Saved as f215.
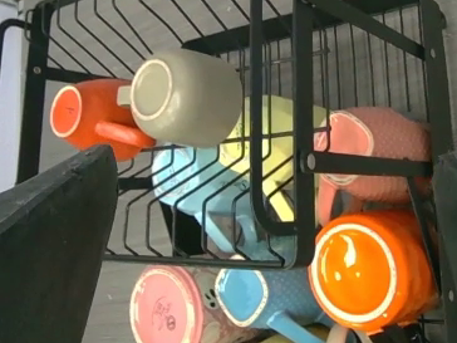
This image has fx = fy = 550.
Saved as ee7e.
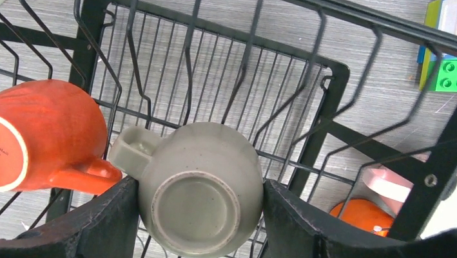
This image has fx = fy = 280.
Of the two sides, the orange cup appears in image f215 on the right.
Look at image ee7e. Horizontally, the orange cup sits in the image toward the left.
